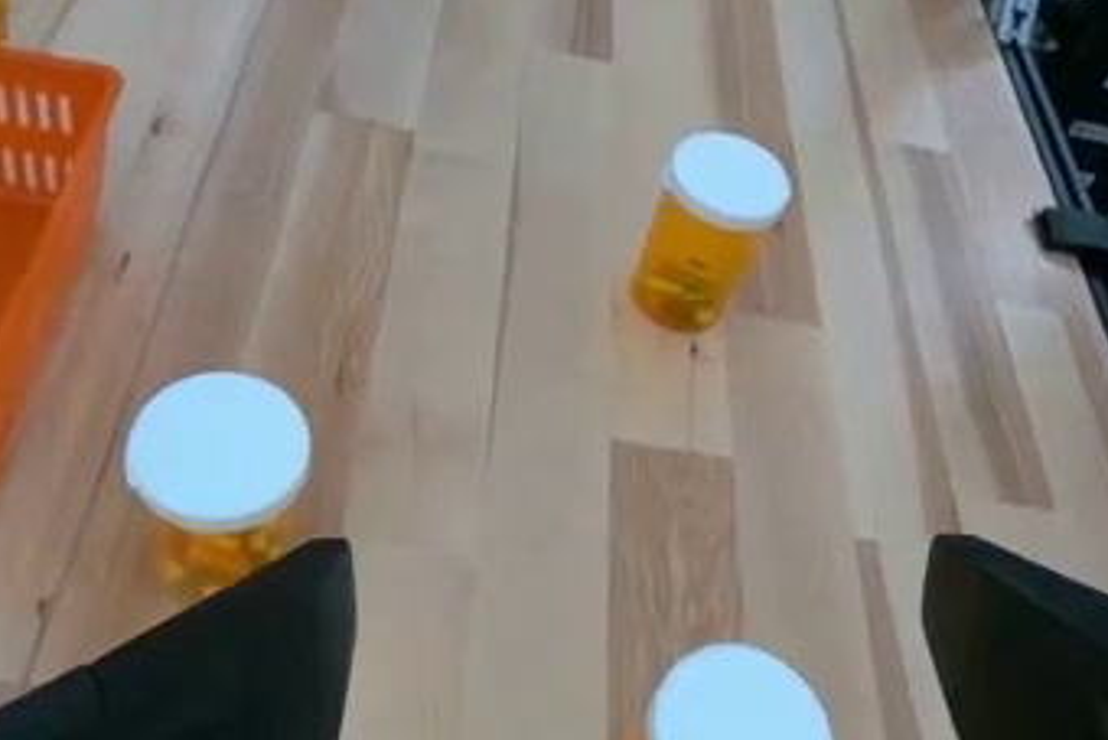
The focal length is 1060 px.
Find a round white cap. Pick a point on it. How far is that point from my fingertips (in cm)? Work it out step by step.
Where the fingertips would meet: pixel (653, 585), depth: about 11.0 cm
Round white cap: pixel (731, 184), depth: about 37.5 cm
Ahead = object depth - fingertip depth = 37.5 - 11.0 = 26.5 cm
Right of the fingertips: about 5.2 cm
Down from the fingertips: about -9.6 cm
Distance = sqrt(ahead^2 + right^2 + down^2) = sqrt(26.5^2 + 5.2^2 + (-9.6)^2) = 28.7 cm
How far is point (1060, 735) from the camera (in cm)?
8.2
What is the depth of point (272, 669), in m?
0.083
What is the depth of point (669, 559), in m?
0.355
